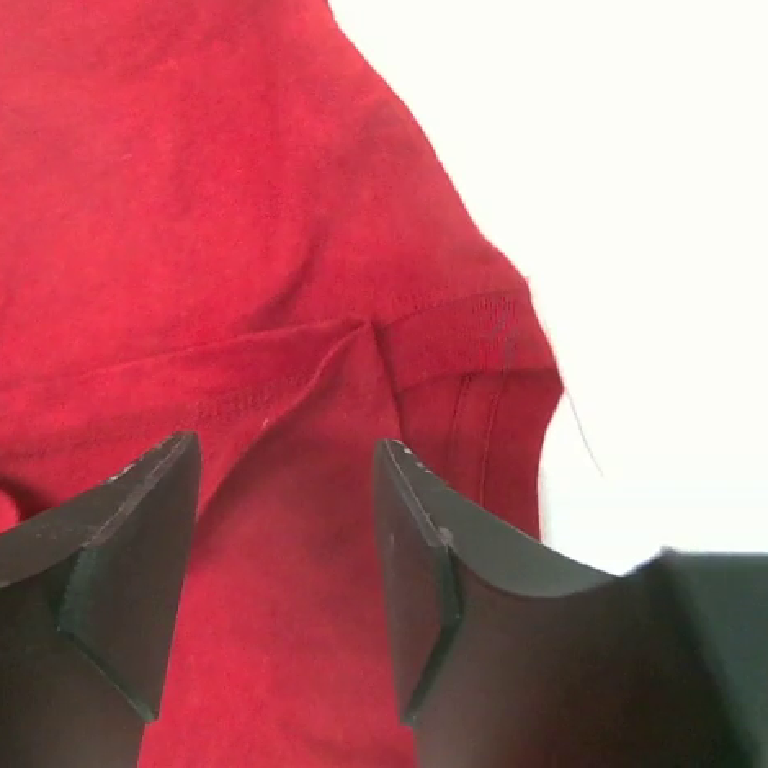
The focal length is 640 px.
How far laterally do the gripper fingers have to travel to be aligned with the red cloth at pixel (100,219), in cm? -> left by 5.9
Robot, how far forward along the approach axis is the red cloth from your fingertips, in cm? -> 8.4
